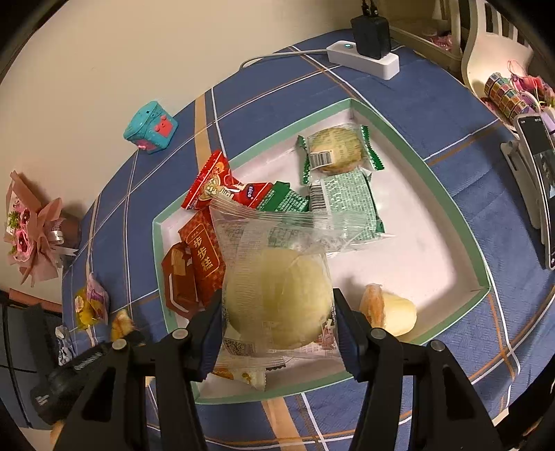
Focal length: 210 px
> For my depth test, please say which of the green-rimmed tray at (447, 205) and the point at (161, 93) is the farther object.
The point at (161, 93).
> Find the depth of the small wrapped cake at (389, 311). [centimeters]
11.5 centimeters.
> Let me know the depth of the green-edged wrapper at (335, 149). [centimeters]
18.5 centimeters.
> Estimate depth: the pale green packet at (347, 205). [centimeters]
15.9 centimeters.
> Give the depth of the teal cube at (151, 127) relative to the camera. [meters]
0.305 meters.
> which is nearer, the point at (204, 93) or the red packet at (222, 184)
The red packet at (222, 184).
